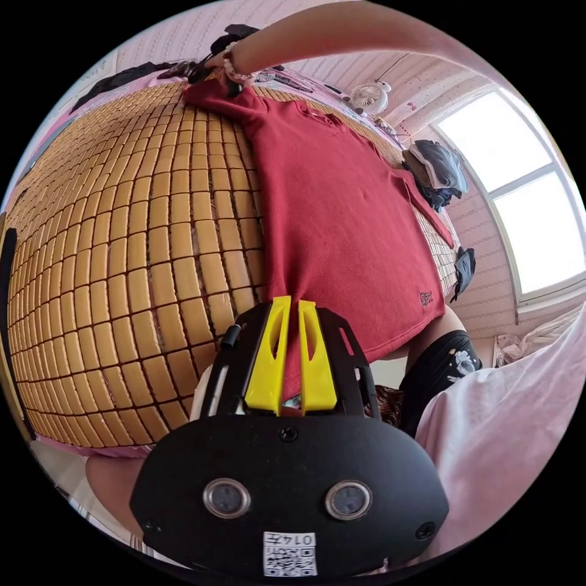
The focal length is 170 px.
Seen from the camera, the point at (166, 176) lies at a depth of 14.6cm.
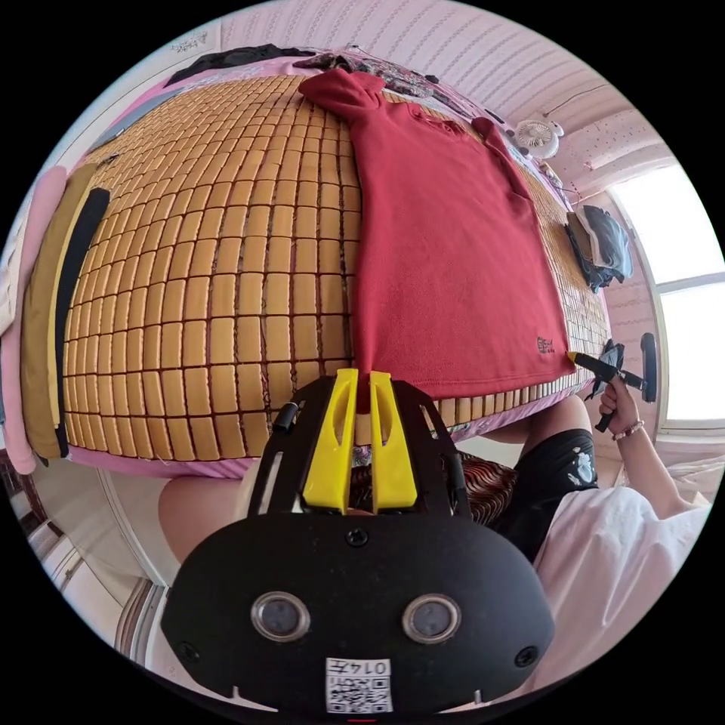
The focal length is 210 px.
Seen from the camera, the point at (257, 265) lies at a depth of 17.1cm.
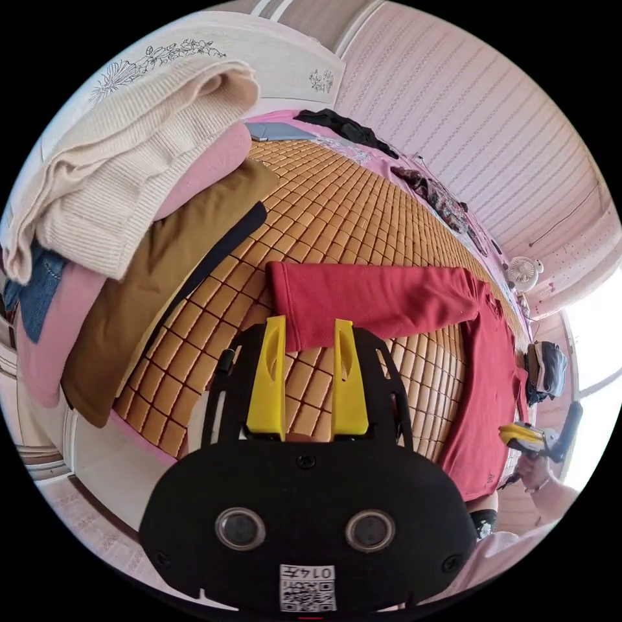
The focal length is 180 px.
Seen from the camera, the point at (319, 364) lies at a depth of 21.7cm.
